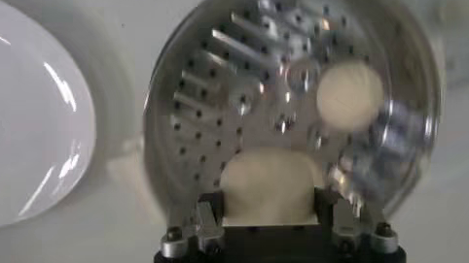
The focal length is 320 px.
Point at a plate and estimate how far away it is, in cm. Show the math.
Position in the image: (7, 110)
Opposite edges: (22, 13), (22, 219)
Apparent span = 219 - 13 = 206 px
True span ≈ 27.3 cm
Depth = focal length · true span / apparent span = 320 · 27.3 / 206 = 42.4 cm
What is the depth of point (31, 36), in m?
0.386
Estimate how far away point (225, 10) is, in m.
0.304
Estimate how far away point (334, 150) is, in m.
0.397
